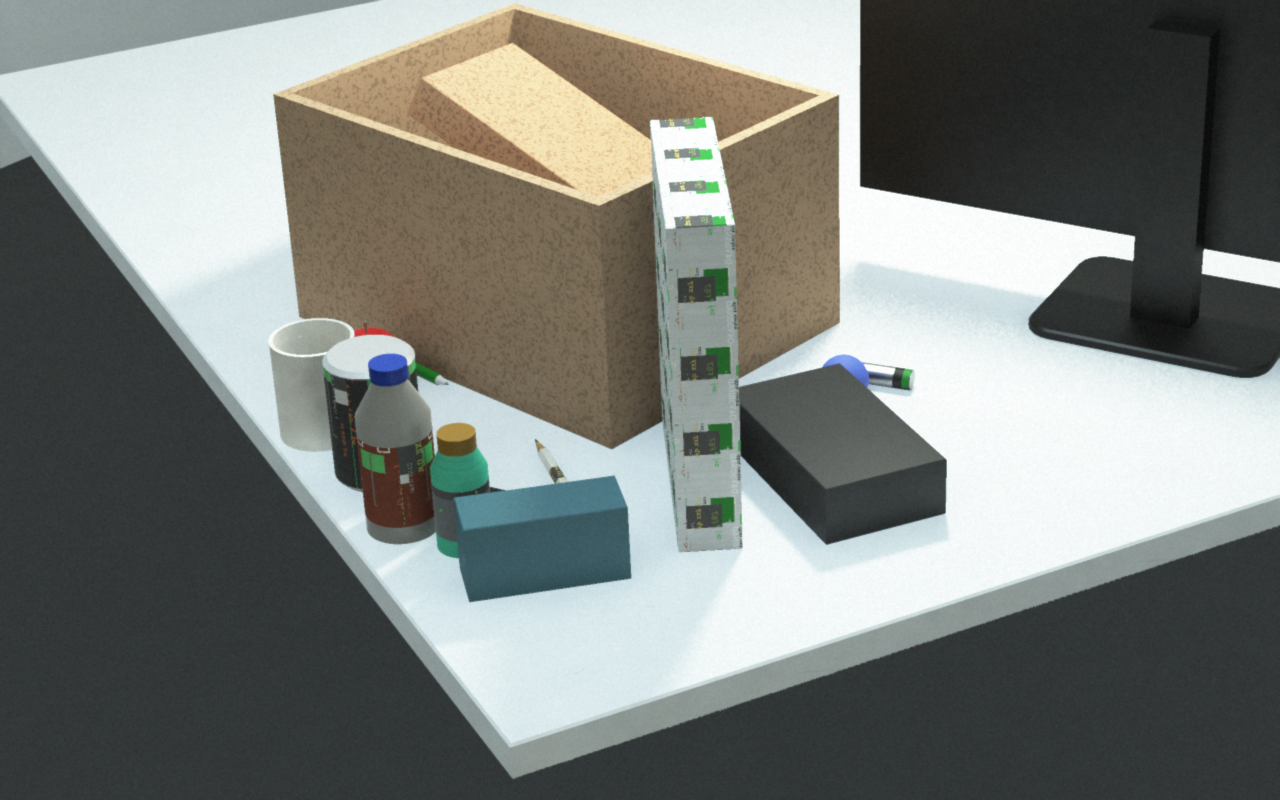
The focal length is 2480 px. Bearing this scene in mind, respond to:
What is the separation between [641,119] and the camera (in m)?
2.307

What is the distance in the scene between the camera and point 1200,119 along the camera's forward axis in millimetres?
2092

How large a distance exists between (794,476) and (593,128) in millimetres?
420

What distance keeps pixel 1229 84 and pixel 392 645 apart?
135.4 centimetres

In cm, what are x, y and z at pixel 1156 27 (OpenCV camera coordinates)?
(43.3, -31.3, 208.2)

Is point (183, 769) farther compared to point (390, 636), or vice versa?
point (390, 636)

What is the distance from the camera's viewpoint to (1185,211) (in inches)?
84.09

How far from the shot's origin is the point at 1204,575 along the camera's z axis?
3094 millimetres

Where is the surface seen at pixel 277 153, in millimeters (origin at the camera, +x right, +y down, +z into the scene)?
(-388, -264, 2656)

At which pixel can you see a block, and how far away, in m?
(542, 538), 1.843 m

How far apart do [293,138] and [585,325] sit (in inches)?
14.30

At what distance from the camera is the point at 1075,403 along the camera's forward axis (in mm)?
2092

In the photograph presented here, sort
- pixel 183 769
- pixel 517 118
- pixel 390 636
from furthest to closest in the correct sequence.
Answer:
pixel 390 636
pixel 183 769
pixel 517 118

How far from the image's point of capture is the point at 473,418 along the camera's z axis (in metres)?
2.112

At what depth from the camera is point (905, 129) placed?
2.271 m

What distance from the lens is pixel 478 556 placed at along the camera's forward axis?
1.839 metres

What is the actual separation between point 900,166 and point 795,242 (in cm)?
18.7

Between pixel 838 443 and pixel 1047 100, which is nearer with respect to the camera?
pixel 838 443
